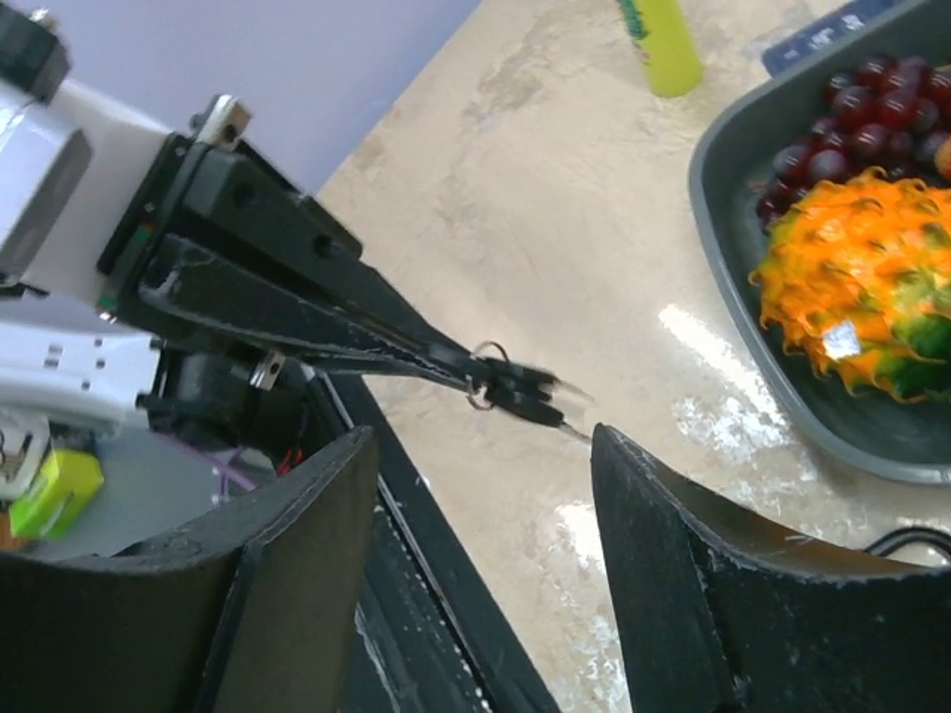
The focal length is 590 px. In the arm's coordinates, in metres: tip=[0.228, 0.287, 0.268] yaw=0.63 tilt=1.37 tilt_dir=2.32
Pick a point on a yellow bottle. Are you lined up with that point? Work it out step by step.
Yellow bottle: pixel (659, 28)
Spot straight below the gripper: (712, 558)
Offset right in the image ≈ 0.042 m, after correcting for the viewing angle (in raw pixels, the point is left of the landing spot)
Offset up in the image ≈ 0.351 m
Image right, in the arm's axes = (cos(yaw), sin(yaw)) = (cos(0.63), sin(0.63)) = (0.808, 0.589)
Image up, in the arm's axes = (-sin(yaw), cos(yaw)) = (-0.589, 0.808)
Move = offset right × image right + offset up × image up = 0.042 × (0.808, 0.589) + 0.351 × (-0.589, 0.808) = (-0.173, 0.308) m
New position = tip + move = (0.228, 0.287) + (-0.173, 0.308) = (0.055, 0.595) m
Distance to move = √((-0.173)² + 0.308²) = 0.353 m
Lined up (within 0.02 m)? 0.353 ≥ 0.02, so no
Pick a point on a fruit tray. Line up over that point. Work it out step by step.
Fruit tray: pixel (896, 441)
Spot straight below the gripper: (712, 558)
Offset right in the image ≈ 0.106 m
Offset up in the image ≈ 0.050 m
Image right, in the arm's axes = (cos(yaw), sin(yaw)) = (cos(0.63), sin(0.63)) = (0.808, 0.589)
Image up, in the arm's axes = (-sin(yaw), cos(yaw)) = (-0.589, 0.808)
Move = offset right × image right + offset up × image up = 0.106 × (0.808, 0.589) + 0.050 × (-0.589, 0.808) = (0.056, 0.103) m
New position = tip + move = (0.228, 0.287) + (0.056, 0.103) = (0.284, 0.390) m
Distance to move = √(0.056² + 0.103²) = 0.117 m
Lined up to begin with (within 0.02 m)? 0.117 ≥ 0.02, so no
